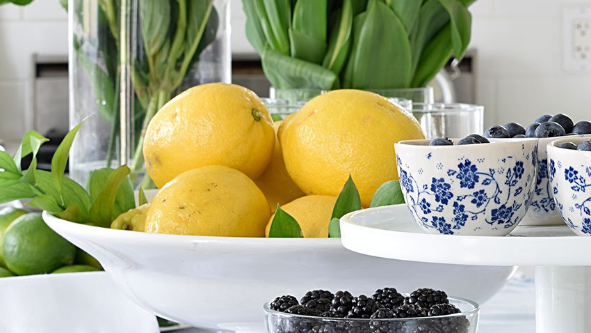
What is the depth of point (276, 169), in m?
1.63
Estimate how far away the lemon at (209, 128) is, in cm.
157.1
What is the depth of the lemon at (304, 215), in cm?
152.6
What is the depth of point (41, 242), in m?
1.81
